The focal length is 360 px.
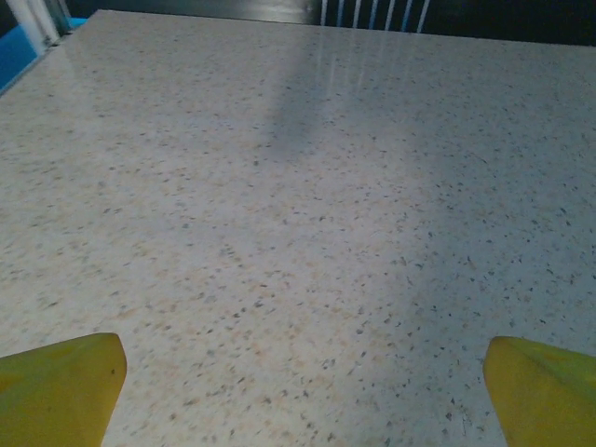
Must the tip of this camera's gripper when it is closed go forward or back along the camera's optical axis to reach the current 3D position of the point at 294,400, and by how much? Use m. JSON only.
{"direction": "forward", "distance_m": 0.067}

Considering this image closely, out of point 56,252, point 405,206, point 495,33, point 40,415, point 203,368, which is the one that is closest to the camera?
point 40,415

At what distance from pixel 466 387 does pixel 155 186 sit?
0.703 ft

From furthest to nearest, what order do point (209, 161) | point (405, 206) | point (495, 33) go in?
point (495, 33)
point (209, 161)
point (405, 206)

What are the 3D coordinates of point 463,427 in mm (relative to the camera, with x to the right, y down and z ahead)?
(72, 89, 155)

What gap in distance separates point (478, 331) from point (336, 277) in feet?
0.253

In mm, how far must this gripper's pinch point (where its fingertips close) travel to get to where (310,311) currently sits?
96

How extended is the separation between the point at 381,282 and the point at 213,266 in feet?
0.308

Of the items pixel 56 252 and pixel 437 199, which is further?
pixel 437 199

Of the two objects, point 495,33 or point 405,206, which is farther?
point 495,33

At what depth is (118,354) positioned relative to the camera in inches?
3.61

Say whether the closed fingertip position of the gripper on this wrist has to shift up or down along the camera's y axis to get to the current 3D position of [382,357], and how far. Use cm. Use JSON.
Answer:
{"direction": "down", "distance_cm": 3.0}

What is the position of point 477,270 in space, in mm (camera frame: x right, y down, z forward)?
(103, 27, 208)

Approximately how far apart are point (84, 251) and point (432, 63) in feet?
1.174

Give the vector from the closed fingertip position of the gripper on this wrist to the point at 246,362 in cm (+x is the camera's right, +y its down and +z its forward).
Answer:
(-2.6, 3.1, 7.7)

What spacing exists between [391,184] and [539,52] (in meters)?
0.299

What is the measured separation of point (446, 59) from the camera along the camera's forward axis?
0.378m

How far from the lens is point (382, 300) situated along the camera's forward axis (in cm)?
19.4

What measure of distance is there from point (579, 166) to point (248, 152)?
0.251m

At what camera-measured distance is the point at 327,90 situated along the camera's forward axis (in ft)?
1.079

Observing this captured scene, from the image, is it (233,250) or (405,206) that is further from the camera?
(405,206)

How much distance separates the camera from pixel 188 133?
281 mm

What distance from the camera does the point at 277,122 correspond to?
0.965ft

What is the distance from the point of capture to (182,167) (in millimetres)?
256

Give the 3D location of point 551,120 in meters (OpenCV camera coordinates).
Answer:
(0.221, -0.089, 0.312)

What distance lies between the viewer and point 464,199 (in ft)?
0.802

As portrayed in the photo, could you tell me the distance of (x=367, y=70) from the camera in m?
0.356
